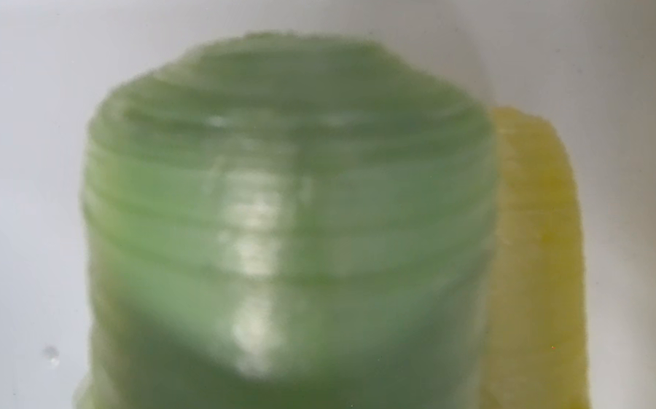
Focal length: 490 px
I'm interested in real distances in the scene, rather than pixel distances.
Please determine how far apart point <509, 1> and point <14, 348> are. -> roughly 167 millimeters
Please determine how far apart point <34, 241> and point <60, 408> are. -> roughly 46 millimeters
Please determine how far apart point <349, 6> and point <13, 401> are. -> roughly 142 millimeters
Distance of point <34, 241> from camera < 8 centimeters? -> no
